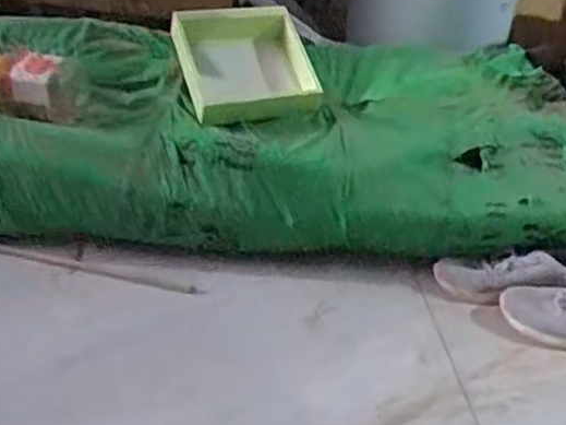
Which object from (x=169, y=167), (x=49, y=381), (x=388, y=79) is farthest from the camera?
(x=388, y=79)

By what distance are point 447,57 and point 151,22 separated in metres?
0.60

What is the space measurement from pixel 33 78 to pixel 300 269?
0.55 meters

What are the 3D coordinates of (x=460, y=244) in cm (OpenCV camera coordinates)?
(31.1, 5.5, 140.7)

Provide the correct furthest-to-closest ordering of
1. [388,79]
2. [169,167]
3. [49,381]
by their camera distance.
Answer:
[388,79] → [169,167] → [49,381]

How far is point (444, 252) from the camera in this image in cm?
142.6

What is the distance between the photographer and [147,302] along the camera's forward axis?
4.360 feet

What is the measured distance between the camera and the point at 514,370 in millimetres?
1313

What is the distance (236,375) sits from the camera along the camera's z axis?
1.22 m

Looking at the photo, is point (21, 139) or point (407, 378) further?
point (21, 139)

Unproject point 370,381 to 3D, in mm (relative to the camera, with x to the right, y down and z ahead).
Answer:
(134, 259, 1234)

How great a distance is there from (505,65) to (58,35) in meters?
0.86

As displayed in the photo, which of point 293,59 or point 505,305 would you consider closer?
point 505,305

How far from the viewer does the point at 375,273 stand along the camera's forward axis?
1.43 meters

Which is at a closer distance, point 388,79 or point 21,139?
point 21,139

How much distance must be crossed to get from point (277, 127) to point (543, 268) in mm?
531

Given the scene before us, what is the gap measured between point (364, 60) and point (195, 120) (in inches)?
15.38

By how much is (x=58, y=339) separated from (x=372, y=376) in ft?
1.60

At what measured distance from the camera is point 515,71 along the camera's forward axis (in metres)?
1.59

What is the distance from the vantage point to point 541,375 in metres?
1.31

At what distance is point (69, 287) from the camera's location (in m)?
1.35

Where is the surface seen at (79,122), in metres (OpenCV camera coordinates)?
(-0.341, -0.150, 1.353)

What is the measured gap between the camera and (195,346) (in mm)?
1241
